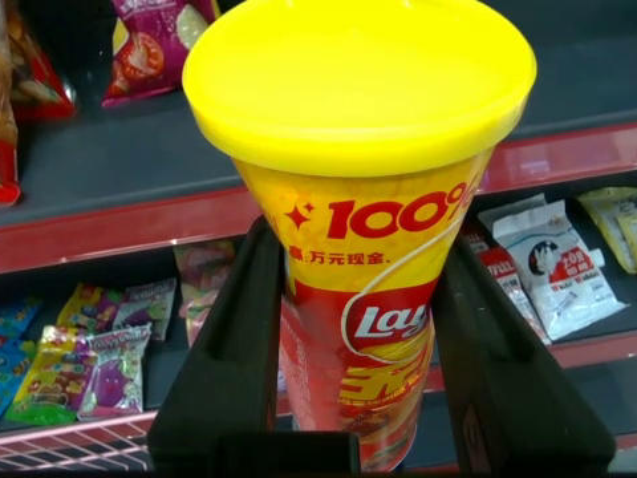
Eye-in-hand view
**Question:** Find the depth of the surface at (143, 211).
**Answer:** The range from the camera to the surface at (143, 211) is 35.3 cm.

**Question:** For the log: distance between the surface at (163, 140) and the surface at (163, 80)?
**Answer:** The surface at (163, 80) lies at a distance from the surface at (163, 140) of about 9.2 cm.

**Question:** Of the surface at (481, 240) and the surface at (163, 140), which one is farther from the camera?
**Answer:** Comparing the surface at (163, 140) with the surface at (481, 240), the object at greater depth is the surface at (481, 240).

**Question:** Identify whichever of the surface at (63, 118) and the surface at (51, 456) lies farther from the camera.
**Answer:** Between the surface at (63, 118) and the surface at (51, 456), the object deeper in the scene is the surface at (51, 456).

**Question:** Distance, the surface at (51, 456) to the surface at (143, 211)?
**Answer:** The actual distance between the surface at (51, 456) and the surface at (143, 211) is close to 64.9 cm.

